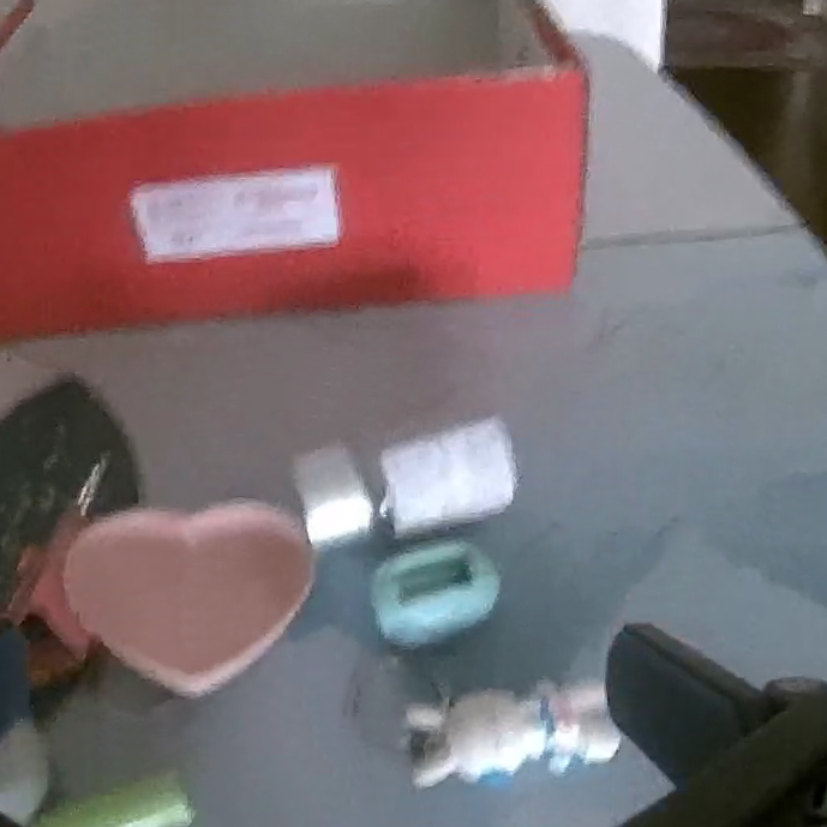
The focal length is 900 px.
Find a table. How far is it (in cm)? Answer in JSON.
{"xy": [762, 372], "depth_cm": 31.8}
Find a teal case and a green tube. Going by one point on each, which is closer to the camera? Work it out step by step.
Teal case: pixel (435, 591), depth ≈ 25.1 cm
Green tube: pixel (117, 816), depth ≈ 21.5 cm
Compare the depths: 21.5 < 25.1
Answer: green tube
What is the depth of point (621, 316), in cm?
35.1
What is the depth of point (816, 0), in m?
2.344
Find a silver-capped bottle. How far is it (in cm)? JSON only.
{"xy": [408, 495], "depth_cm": 25.9}
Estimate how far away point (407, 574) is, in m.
0.255
